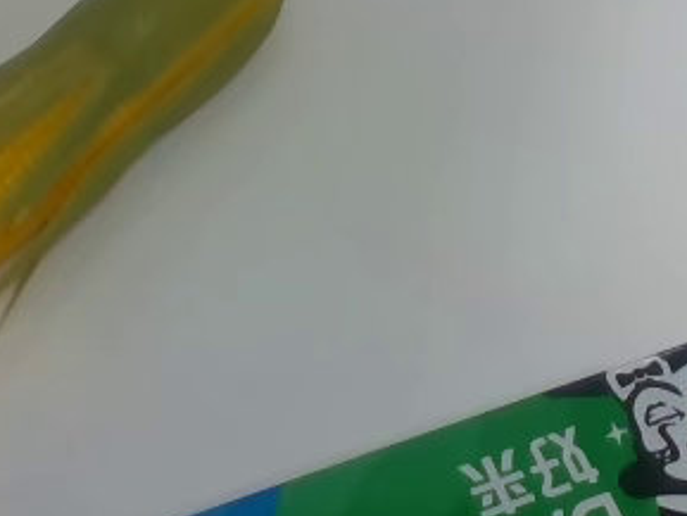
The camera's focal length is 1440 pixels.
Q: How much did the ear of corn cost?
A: The price of the corn cannot be determined from the photo.
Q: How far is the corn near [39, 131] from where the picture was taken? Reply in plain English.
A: Seen from the camera, the corn near [39, 131] lies at a depth of 0.42 m.
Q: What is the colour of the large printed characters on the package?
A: White.
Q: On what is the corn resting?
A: On a plain white surface.
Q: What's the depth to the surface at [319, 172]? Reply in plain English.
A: The distance from the camera to the surface at [319, 172] comes out to 0.47 m.
